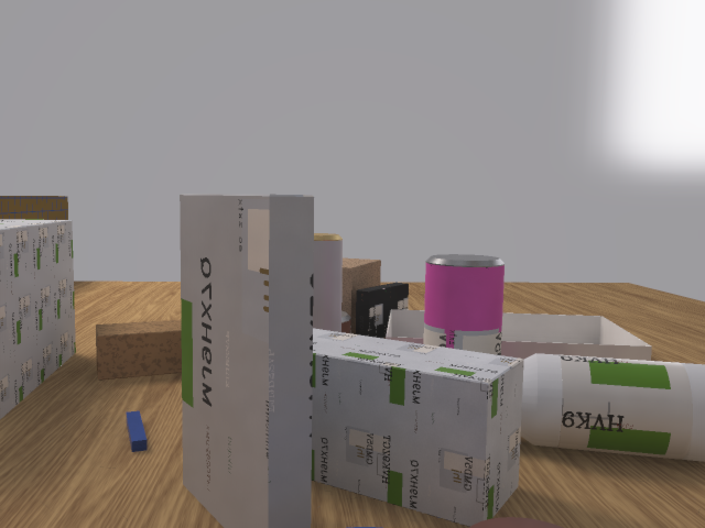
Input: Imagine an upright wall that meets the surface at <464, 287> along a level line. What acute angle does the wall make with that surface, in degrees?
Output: 0
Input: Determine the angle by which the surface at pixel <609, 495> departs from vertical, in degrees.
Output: 90
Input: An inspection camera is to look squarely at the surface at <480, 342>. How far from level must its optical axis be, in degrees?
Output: 0
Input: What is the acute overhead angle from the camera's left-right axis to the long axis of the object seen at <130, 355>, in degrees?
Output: 23
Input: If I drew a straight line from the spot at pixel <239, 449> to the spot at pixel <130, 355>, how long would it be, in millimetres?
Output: 327
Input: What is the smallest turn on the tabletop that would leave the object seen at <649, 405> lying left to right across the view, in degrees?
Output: 13
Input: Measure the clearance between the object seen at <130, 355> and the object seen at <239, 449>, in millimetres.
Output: 243
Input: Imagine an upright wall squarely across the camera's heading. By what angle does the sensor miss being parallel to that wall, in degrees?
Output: 6
